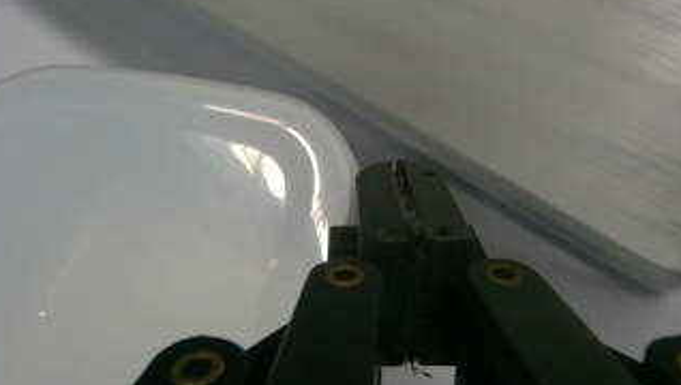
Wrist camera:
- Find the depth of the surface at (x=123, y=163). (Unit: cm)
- 17.8 centimeters
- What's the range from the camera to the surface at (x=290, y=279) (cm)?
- 15.8 centimeters
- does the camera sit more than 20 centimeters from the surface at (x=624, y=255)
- no
